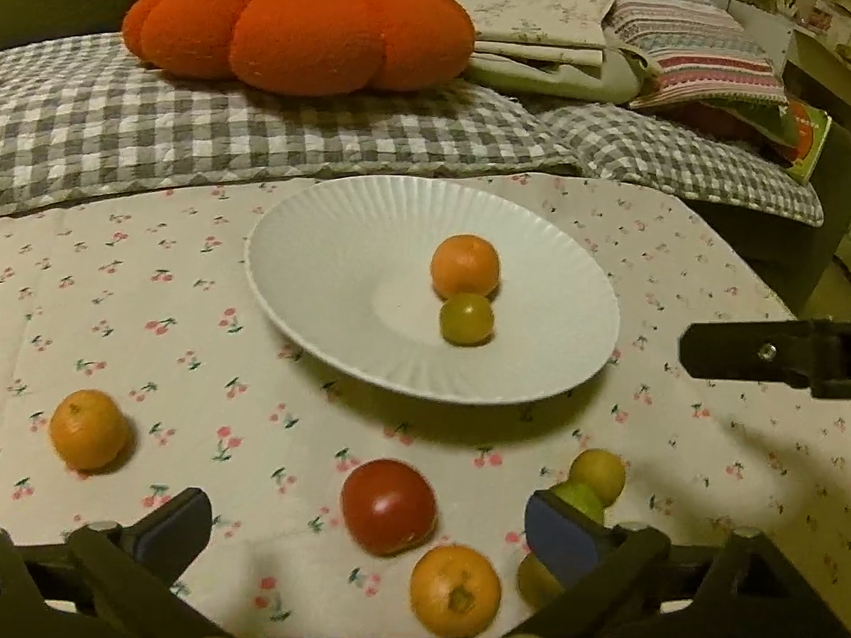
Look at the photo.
Would a person carrying the small green fruit located at (467, 318) over to the orange pumpkin cushion located at (303, 28) have to move it toward the right or the left side of the photo?

left

Getting the small green fruit located at (467, 318) to the white ribbed plate located at (303, 228) means moving it which way on screen, right or left?

left

Is the width of the red tomato located at (389, 506) shorter than 7.7 centimeters? Yes or no?

yes

With the gripper fingers opening to 7 centimeters, is the small green fruit located at (467, 318) too wide to fit between them? Yes or no?

no

In this wrist-camera image, is the white ribbed plate located at (303, 228) farther from the camera than the red tomato located at (389, 506) or closer to it?

farther

